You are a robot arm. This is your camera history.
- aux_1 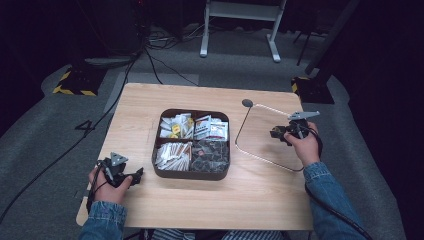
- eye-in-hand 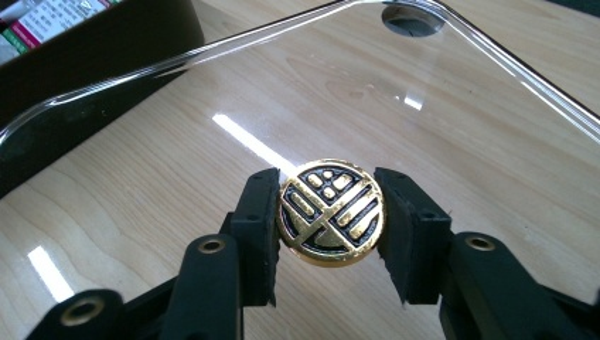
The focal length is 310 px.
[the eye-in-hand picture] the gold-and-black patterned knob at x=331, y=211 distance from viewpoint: 8.6 cm
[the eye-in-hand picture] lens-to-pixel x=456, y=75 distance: 21.8 cm
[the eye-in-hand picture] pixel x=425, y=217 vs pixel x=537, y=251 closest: pixel x=425, y=217
